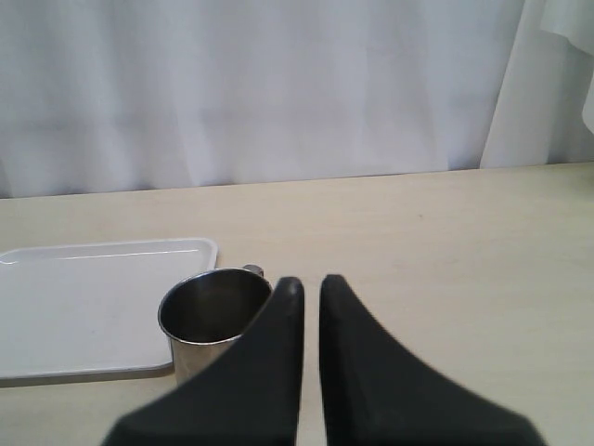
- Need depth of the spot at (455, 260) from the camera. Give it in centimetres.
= 52.6
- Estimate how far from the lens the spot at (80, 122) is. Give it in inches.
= 26.9
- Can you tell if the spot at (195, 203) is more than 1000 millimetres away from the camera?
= No
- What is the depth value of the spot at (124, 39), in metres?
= 0.625
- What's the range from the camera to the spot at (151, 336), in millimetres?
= 430
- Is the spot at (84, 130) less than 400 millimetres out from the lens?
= No
